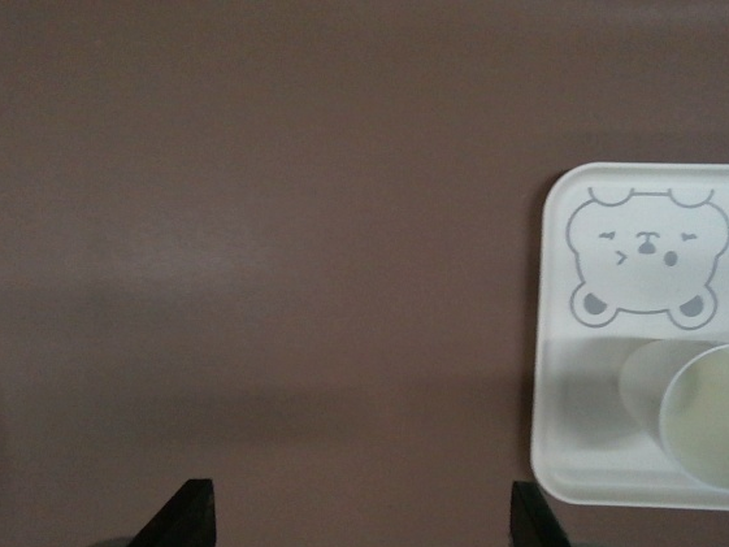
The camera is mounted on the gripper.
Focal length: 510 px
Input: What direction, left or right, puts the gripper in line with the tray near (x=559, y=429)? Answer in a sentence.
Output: To center on the tray near (x=559, y=429), the arm must translate right.
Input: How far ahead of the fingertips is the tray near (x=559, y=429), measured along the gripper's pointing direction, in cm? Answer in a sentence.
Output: In the pointing direction, the distance still to close between the jaws and the tray near (x=559, y=429) is 17.2 cm.
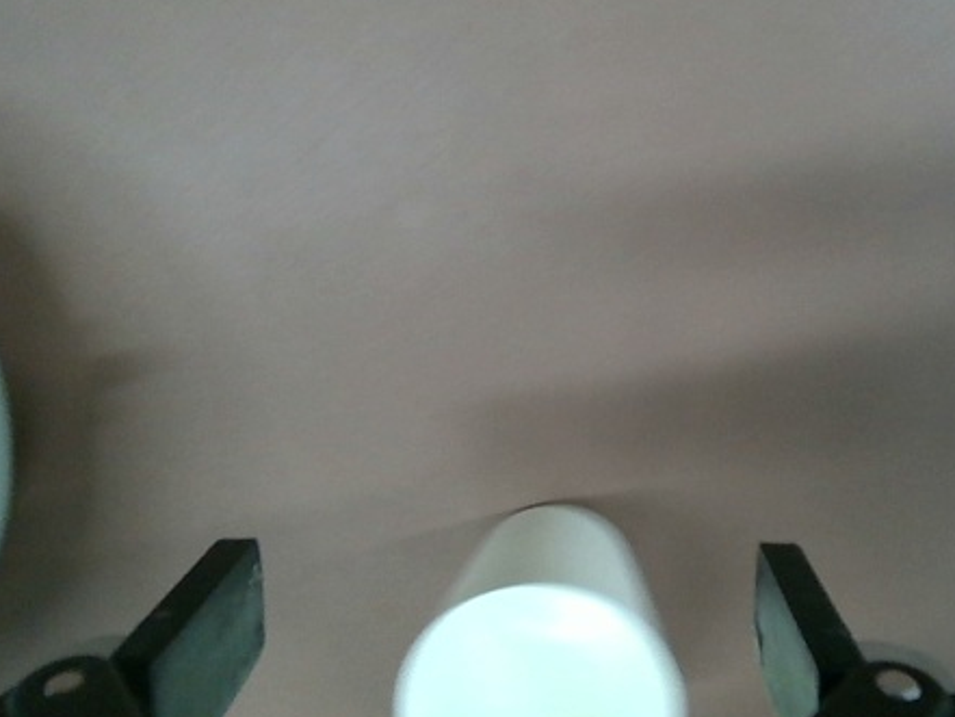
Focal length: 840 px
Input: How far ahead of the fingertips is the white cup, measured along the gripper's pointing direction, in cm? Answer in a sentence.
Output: In the pointing direction, the distance still to close between the jaws and the white cup is 5.9 cm.
